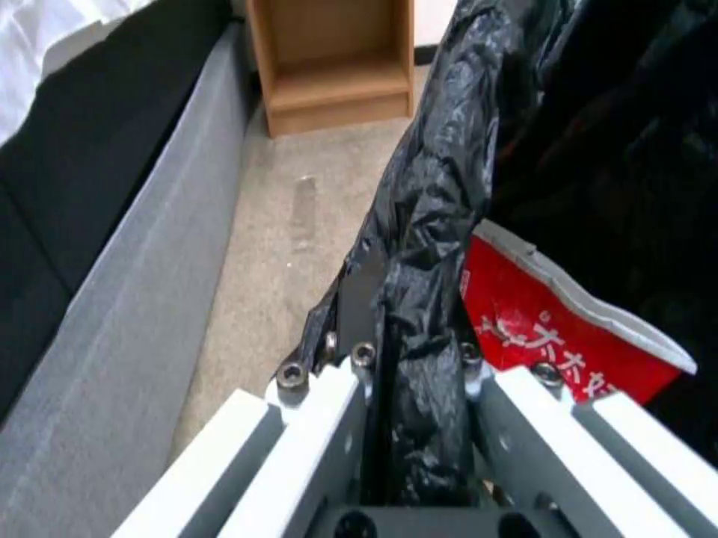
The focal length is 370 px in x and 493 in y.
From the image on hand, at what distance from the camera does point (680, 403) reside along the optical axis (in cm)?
21.1

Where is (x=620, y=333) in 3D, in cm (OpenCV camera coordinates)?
(15.7, 3.0, 21.4)

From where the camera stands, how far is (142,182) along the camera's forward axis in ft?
1.633

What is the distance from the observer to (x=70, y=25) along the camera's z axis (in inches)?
11.83

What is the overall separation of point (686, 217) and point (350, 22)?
112.3cm

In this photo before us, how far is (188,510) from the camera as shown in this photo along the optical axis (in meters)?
0.060

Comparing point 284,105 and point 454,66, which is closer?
point 454,66

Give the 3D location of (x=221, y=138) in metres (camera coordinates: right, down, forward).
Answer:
(-0.266, -0.189, 0.715)

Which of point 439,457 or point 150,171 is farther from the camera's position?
point 150,171

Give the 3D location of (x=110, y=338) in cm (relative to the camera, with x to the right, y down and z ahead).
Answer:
(-23.6, 5.1, 34.8)

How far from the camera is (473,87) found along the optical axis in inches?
4.50

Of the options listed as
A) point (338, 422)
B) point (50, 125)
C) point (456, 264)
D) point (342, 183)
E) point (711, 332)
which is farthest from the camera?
point (342, 183)

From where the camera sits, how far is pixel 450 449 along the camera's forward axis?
85 mm

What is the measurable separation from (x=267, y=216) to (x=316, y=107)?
32.7cm

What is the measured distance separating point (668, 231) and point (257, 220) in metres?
0.675

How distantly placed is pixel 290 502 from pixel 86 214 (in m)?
0.425

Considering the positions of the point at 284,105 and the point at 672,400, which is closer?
the point at 672,400

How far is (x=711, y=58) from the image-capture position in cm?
16.3

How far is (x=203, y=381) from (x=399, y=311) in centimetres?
48.7

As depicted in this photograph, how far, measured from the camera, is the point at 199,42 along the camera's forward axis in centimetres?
77.5

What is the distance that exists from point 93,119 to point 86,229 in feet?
0.316

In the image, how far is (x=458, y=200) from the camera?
10.8 centimetres

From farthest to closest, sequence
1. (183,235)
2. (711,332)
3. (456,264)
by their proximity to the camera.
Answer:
1. (183,235)
2. (711,332)
3. (456,264)
